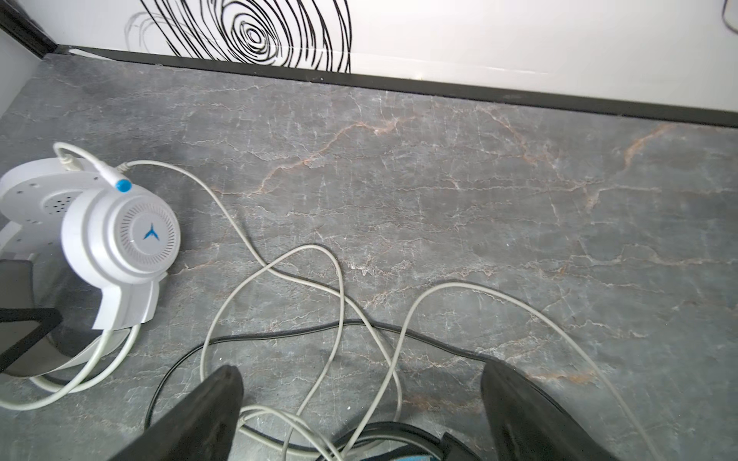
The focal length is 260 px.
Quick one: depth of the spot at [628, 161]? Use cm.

28 cm

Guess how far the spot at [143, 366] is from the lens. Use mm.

269 mm

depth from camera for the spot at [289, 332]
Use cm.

26 cm

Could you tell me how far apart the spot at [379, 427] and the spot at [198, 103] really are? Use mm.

435 mm

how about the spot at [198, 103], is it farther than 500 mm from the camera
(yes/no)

no

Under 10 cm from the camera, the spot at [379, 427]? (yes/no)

no

